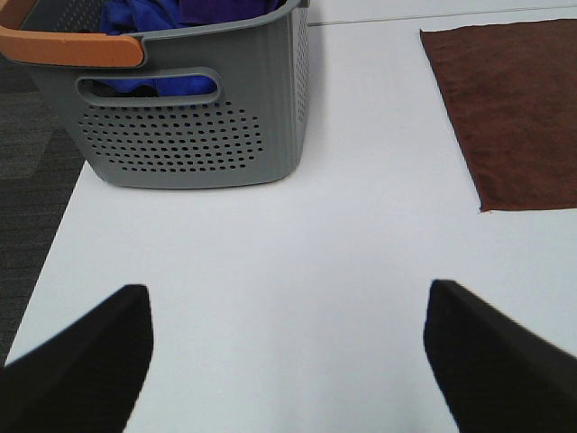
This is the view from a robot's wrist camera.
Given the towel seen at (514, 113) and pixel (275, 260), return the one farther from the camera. the towel seen at (514, 113)
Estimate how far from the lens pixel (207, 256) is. about 0.431 metres
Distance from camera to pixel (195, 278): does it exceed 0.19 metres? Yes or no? yes
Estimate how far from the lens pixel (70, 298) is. about 0.414 metres
